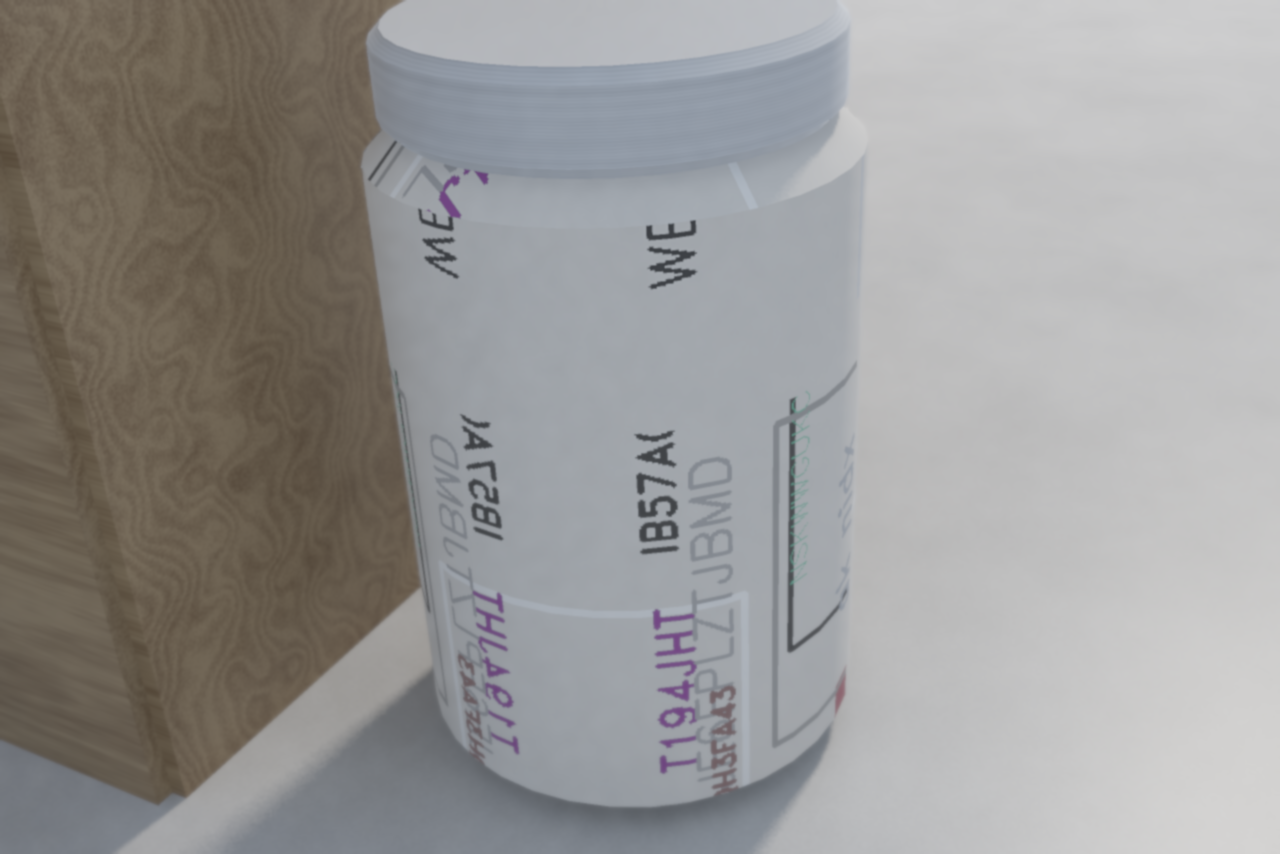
### how far is it the surface at (755, 79) to the jar at (625, 376)
Measure in inches.
1.7 inches

### Along the viewing direction, how far away is the jar at (625, 376), in inches?
7.7 inches

### Find the depth of the surface at (748, 566). Measure in inches.
8.5 inches

### How far from the camera would you say the surface at (1101, 204) is, in inches?
19.2 inches

### Report the depth value at the surface at (755, 79). Measure in inches.
7.2 inches

### Is it more than 5 inches from the camera to the surface at (789, 399)?
Yes

### How far is the surface at (138, 64) from where the picture was taken, in inches?
8.2 inches

